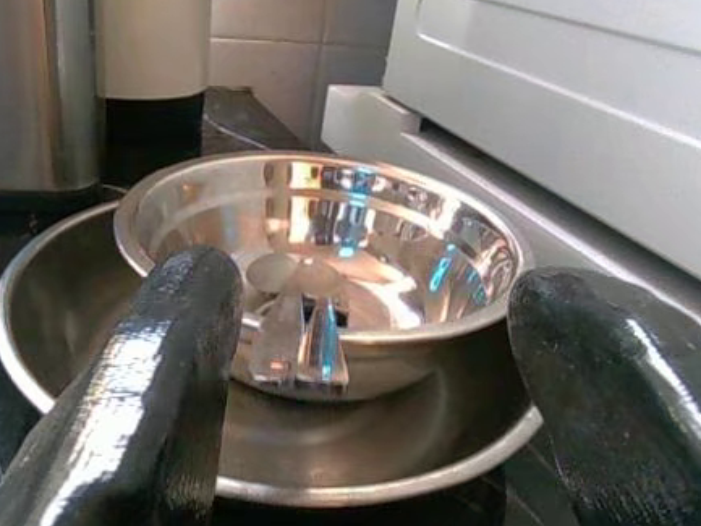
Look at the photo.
If you stretched a string from the shallow steel plate located at <36, 319> straight to the spot at <640, 225>, how long would it be? 24.9 cm
what is distance between the spot at <25, 368> and the steel bowl located at <322, 269> 13.0 cm
I want to know how far the shallow steel plate located at <36, 319> is from the camera. 19.7 cm
What distance is the spot at <196, 334> from the camera at? 6.9 cm
For this photo, is the spot at <78, 190> or the spot at <677, 94> closer to the camera? the spot at <677, 94>
